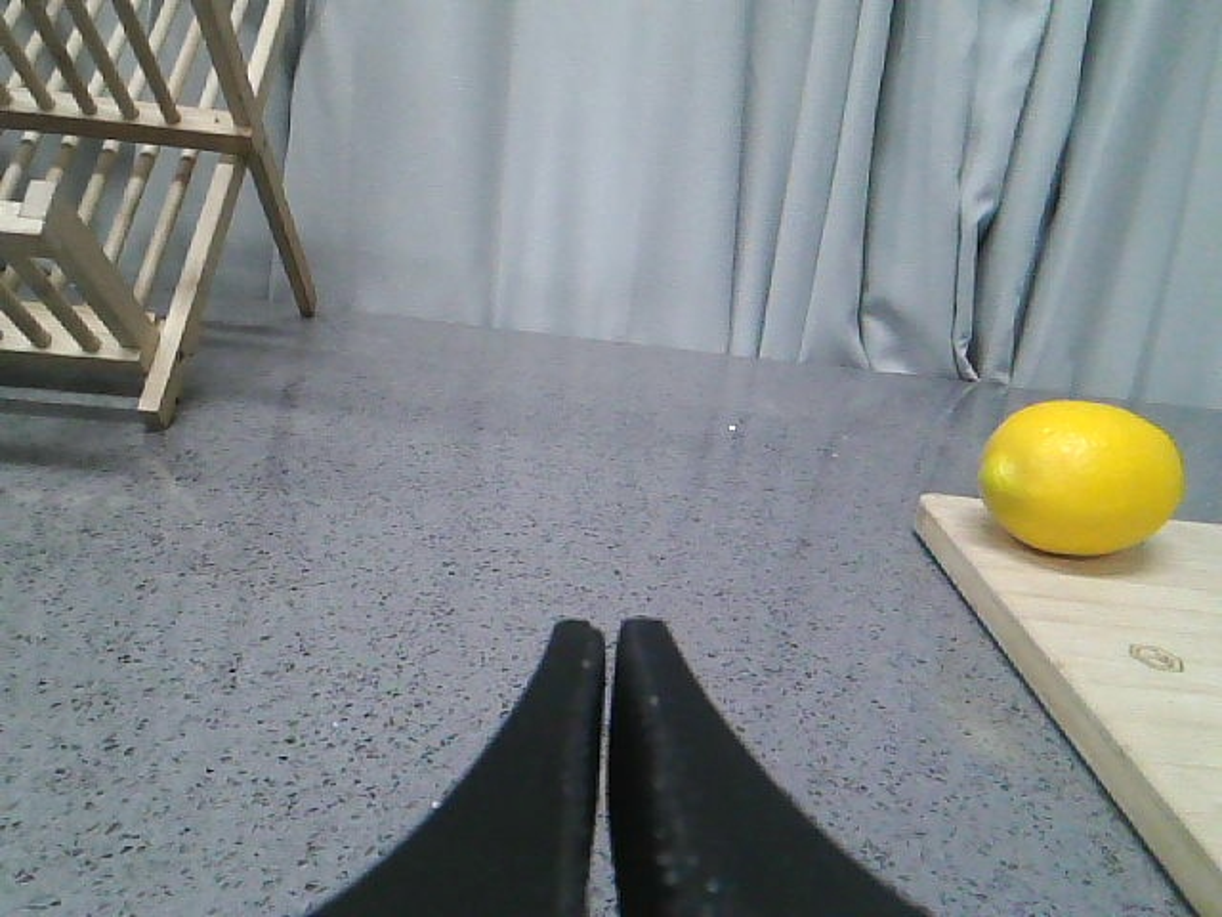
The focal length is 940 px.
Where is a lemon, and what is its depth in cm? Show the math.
Position in the image: (1079, 476)
Endpoints: (1073, 555), (1090, 401)
Apparent span = √((1090 - 1073)² + (555 - 401)²) = 155 px
Real span ≈ 6.5 cm
Depth = focal length · real span / apparent span = 940 · 6.5 / 155 = 39.4 cm
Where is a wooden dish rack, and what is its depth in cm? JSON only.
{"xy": [117, 85], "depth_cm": 50.8}
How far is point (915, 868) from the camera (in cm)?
24.4
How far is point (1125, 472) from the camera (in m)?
0.369
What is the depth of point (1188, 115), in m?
0.746
